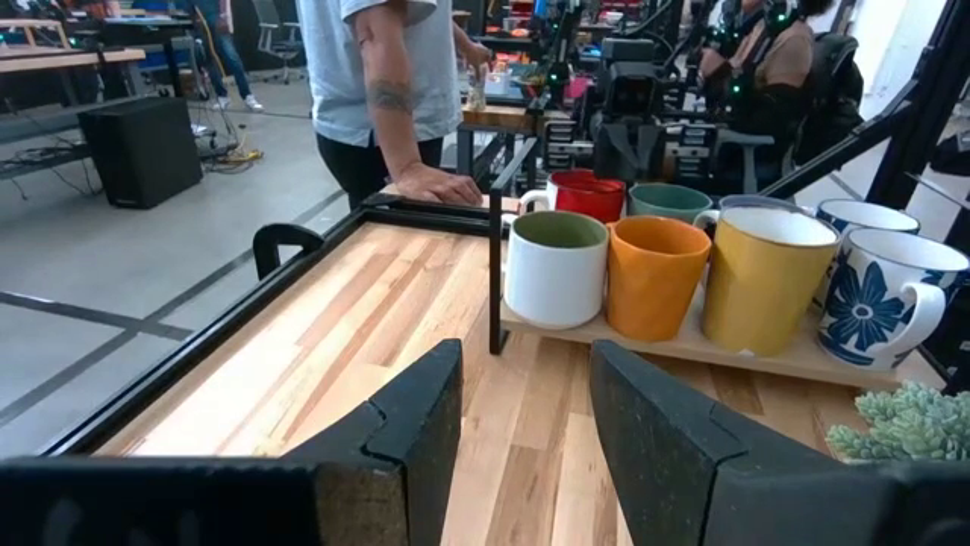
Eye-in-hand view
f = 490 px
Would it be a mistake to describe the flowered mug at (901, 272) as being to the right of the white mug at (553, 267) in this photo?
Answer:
No.
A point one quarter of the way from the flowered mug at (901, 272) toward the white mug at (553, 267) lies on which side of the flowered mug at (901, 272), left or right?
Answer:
Left.
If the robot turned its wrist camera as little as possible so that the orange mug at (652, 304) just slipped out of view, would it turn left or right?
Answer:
Left.
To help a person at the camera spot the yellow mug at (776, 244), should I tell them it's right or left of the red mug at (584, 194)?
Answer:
Right.
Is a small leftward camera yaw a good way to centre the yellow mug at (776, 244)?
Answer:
No.
